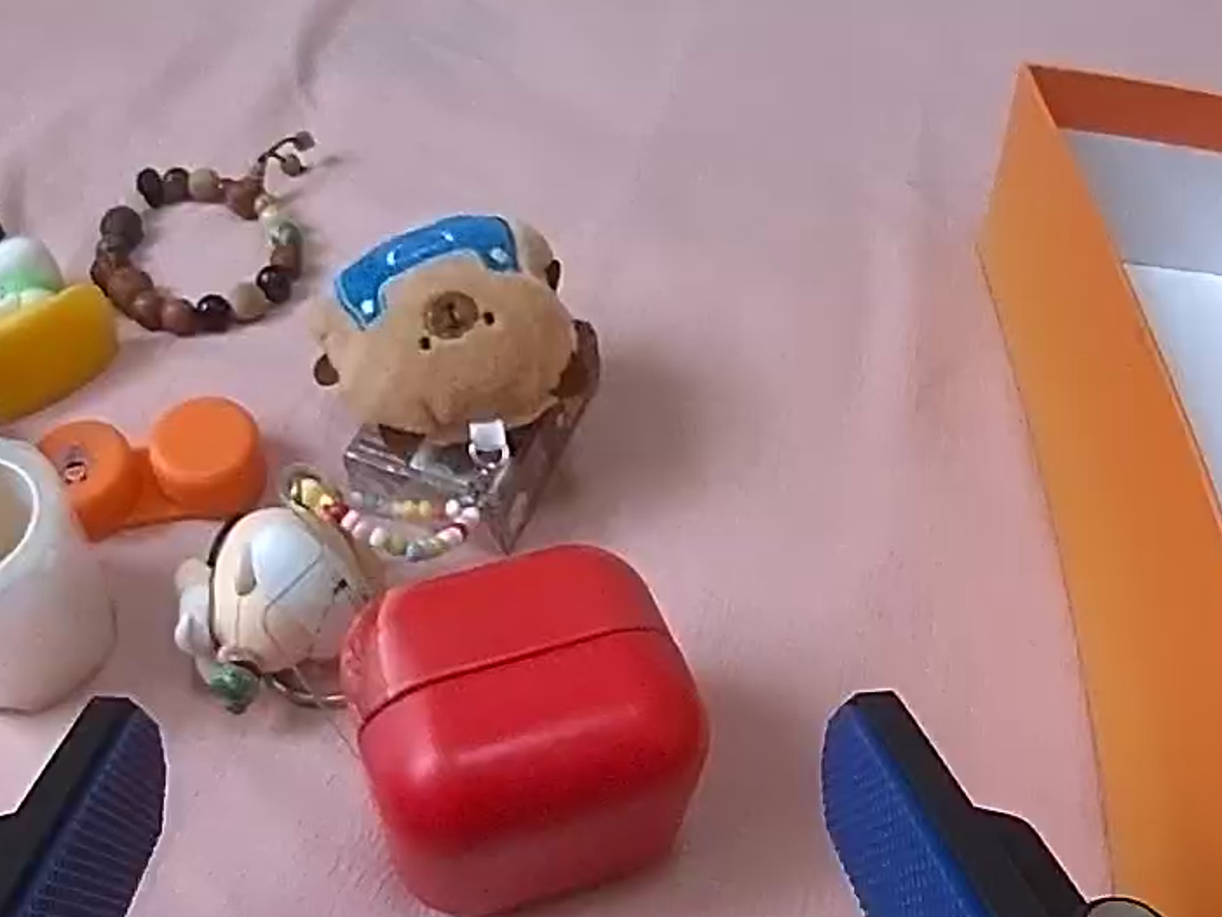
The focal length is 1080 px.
Versus the orange case @ (1203, 795), is the red case @ (525, 701) further right or further left in the image? left
To reach the orange case @ (1203, 795), which way would the bear plush need to slide across the image, right or left? right
Answer farther or closer: relative to the camera, which way must the bear plush move to reach the orange case @ (1203, 795)? closer
Is the red case @ (525, 701) slimmer than 4.9in? yes
Moving the bear plush toward the red case @ (525, 701): up or down, as seen in the picture? down
